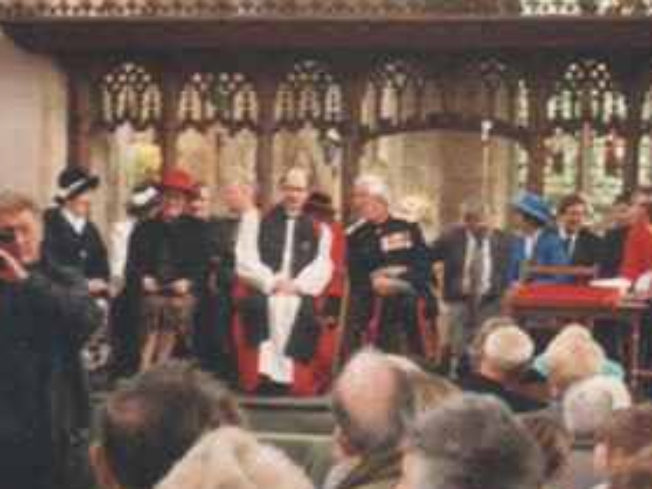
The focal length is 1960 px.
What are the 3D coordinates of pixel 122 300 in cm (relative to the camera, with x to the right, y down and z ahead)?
(-120, 33, 1165)

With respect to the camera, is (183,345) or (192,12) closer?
(183,345)

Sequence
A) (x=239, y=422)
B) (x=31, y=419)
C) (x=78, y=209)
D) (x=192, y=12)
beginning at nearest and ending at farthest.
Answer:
(x=239, y=422), (x=31, y=419), (x=78, y=209), (x=192, y=12)

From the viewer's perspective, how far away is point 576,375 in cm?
650

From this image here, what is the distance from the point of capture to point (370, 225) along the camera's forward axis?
11.6 metres

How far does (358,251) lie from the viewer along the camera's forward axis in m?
11.7

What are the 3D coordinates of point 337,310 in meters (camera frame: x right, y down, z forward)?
(0.07, 0.38, 11.42)

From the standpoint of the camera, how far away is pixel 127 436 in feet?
12.4

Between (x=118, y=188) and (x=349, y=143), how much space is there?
2155 millimetres

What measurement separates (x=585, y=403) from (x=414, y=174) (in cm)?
1997

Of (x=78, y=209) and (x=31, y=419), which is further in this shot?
(x=78, y=209)

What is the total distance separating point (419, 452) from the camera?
3.20 metres

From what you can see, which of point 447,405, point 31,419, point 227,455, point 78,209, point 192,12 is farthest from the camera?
point 192,12

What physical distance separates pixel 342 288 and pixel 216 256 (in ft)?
2.54

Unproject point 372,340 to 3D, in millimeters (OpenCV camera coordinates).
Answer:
(274, 561, 11491)

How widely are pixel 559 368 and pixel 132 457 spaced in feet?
9.75

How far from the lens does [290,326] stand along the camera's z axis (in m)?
11.2

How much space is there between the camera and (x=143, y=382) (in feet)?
12.9

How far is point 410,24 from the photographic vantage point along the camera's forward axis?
13459 mm

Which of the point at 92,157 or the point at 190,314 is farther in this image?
the point at 92,157

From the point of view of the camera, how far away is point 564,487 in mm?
5601

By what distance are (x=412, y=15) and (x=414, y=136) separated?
1212 centimetres

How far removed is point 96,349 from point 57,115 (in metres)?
2.50
